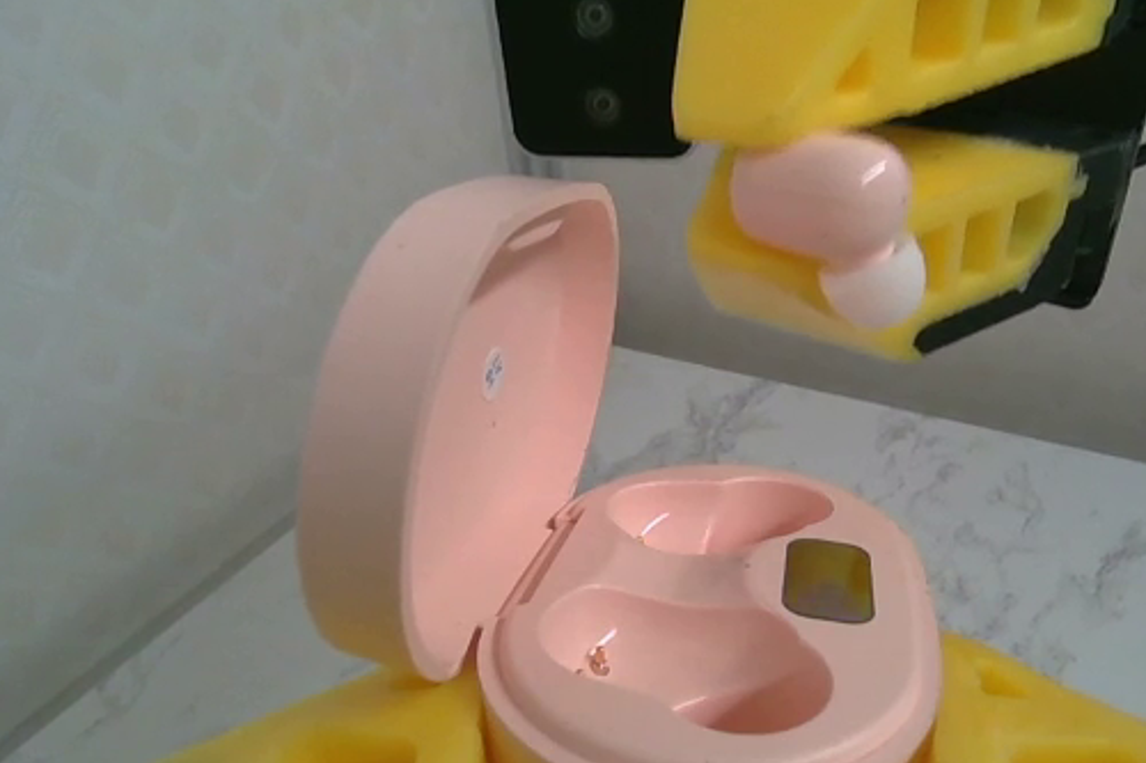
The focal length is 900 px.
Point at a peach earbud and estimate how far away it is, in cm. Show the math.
Pixel: (826, 200)
Opposite edges: (811, 138), (842, 316)
Size in pixels = √((842 − 811)² + (316 − 138)²) = 181 px
True size ≈ 2.1 cm
Distance from the camera = focal length × true size / size in pixels = 900 × 2.1 / 181 = 10.4 cm
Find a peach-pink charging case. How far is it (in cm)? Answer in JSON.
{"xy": [702, 750], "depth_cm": 6.2}
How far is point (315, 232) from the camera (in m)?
0.624
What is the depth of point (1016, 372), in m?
0.742
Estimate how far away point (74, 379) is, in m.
0.491
